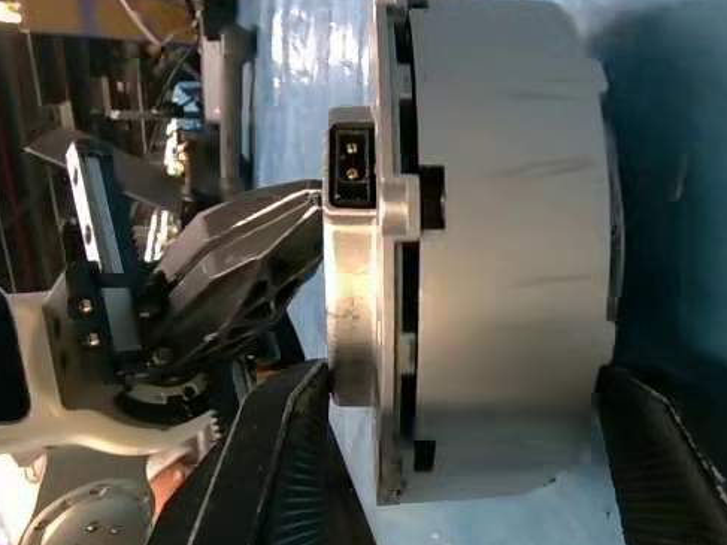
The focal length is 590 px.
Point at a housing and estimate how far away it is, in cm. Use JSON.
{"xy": [497, 247], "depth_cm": 8.2}
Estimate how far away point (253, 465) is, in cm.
7.1
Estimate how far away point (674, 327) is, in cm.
9.4
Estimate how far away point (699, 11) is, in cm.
8.7
